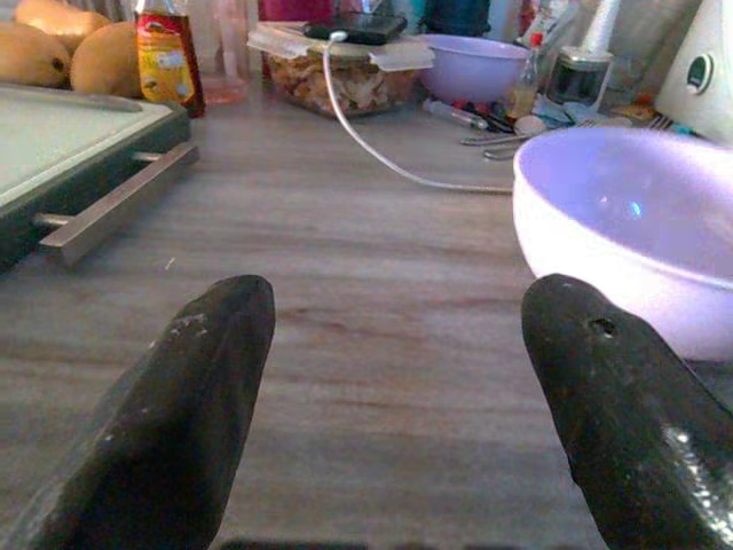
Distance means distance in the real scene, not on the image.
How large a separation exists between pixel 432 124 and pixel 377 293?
0.937 feet

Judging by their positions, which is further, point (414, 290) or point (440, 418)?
point (414, 290)

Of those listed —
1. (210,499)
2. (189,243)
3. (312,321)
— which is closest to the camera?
(210,499)

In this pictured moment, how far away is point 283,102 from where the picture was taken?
0.463 m

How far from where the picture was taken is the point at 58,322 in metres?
0.181

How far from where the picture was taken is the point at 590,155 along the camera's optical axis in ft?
0.795

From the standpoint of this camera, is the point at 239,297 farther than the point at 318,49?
No

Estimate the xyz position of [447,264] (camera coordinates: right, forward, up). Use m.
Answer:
(0.040, 0.243, 0.006)

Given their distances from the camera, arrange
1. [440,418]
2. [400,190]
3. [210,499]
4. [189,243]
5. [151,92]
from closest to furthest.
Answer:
[210,499]
[440,418]
[189,243]
[400,190]
[151,92]

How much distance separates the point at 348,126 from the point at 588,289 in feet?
0.828

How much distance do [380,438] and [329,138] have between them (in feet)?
0.970

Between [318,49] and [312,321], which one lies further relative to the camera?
[318,49]

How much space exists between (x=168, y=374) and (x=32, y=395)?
0.128 m

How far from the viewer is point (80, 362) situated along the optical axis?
0.167 meters

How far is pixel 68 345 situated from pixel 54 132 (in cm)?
18.7

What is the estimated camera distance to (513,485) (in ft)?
0.471

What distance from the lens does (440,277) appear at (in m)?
0.232

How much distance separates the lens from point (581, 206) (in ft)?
0.792

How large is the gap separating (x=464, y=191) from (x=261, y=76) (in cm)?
32.0

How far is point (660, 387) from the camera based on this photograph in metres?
0.060

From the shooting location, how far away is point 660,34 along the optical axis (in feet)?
1.877

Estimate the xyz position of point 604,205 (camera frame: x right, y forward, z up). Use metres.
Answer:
(0.123, 0.244, 0.037)

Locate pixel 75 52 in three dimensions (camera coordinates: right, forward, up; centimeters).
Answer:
(-26.7, 41.7, 20.2)
